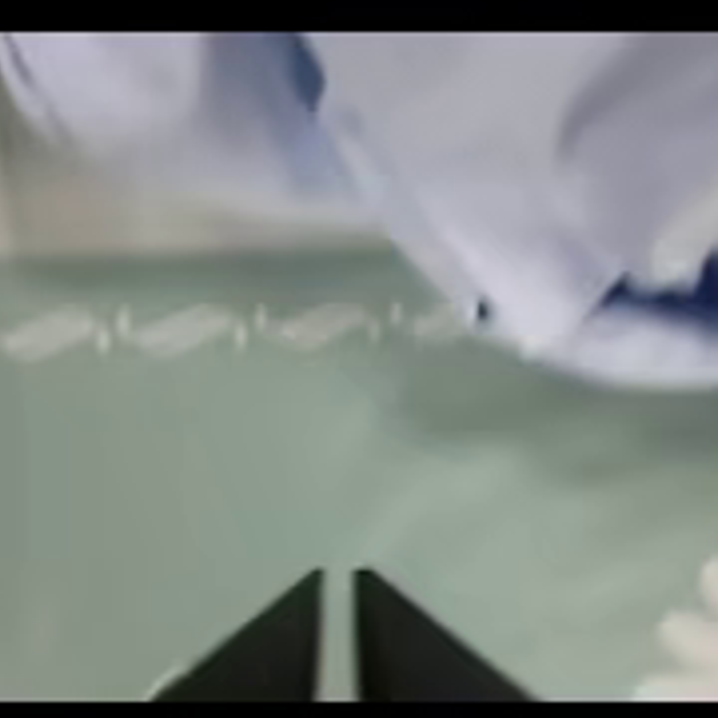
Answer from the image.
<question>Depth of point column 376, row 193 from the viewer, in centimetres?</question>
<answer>Its depth is about 24.9cm.</answer>
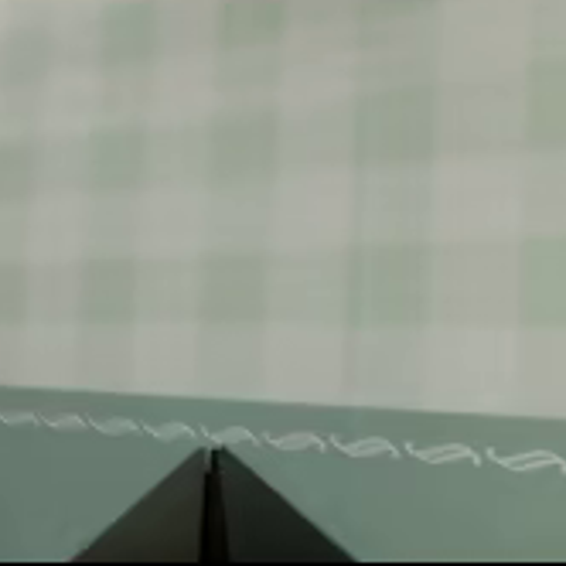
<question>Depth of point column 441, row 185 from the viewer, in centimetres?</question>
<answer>Its depth is about 36.7cm.</answer>
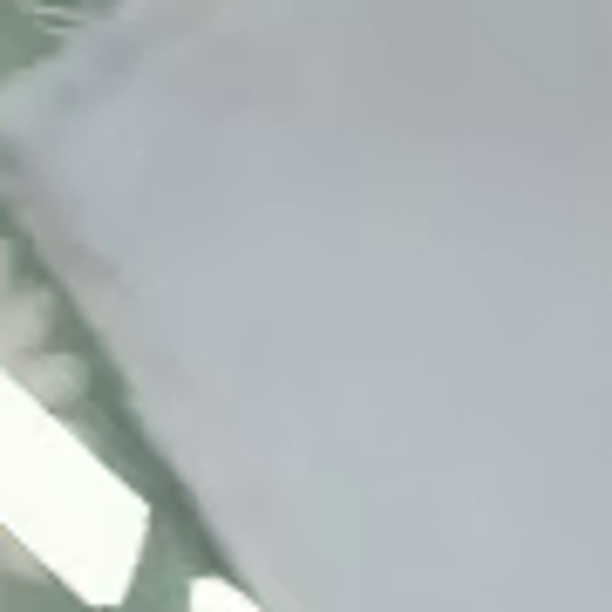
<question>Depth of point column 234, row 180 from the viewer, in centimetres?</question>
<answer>Its depth is about 38.7cm.</answer>
